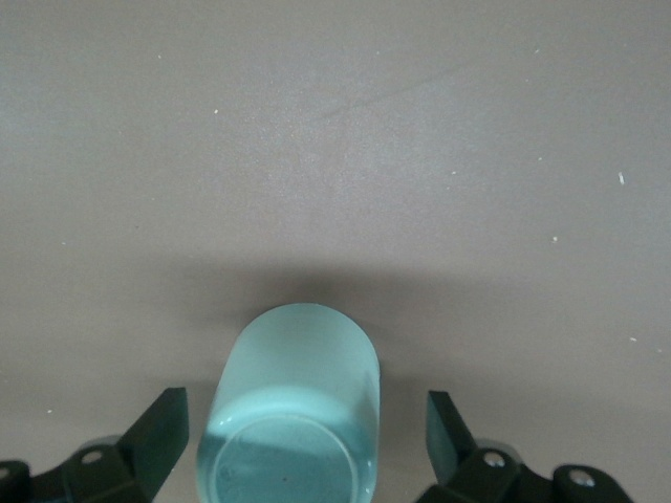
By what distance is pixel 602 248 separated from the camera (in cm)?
19.7

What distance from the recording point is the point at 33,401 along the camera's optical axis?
209 millimetres

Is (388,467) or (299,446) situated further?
(388,467)

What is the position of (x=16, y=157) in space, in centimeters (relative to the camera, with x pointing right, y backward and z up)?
(-15.9, -19.8, 4.7)

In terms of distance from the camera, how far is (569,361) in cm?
20.1

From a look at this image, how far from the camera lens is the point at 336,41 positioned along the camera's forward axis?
191 millimetres

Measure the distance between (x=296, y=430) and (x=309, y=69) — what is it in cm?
15.8

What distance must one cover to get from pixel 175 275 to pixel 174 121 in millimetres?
75

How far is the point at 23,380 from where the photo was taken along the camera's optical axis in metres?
0.21

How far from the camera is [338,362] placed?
152 mm

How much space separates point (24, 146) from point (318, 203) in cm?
14.8

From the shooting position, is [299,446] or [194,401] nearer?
[299,446]

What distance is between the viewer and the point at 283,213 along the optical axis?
0.651 ft

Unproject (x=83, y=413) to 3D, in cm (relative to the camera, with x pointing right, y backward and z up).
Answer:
(-13.2, -20.9, -8.3)

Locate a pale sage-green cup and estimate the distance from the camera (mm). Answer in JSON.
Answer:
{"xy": [304, 366], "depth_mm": 140}

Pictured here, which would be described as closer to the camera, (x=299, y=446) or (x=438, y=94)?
(x=299, y=446)

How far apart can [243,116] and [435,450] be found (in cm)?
16.4

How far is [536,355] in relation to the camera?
0.20 meters
